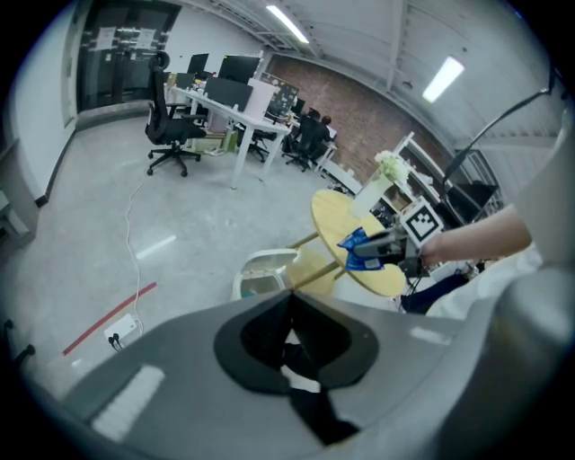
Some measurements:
the spot at pixel (x=229, y=196) further from lens than the spot at pixel (x=343, y=160)
Yes or no?
no

how far apart the spot at pixel (x=287, y=213) and the spot at pixel (x=196, y=122)
In feet, please.
around 7.2 feet

Tell me: the spot at pixel (x=287, y=213) or the spot at pixel (x=318, y=195), which is nearer the camera?
the spot at pixel (x=318, y=195)

Camera-to-spot at pixel (x=263, y=284) range (feet)?
around 2.3 feet

In this picture, how far from the camera is the spot at pixel (x=289, y=341) (feet)?
around 2.4 feet

distance the spot at pixel (x=289, y=341) and the spot at pixel (x=229, y=196)
In feet, please.
around 4.5 feet

How far off is the spot at pixel (x=196, y=122) from whoever took this picture (feet)?
around 5.6 feet

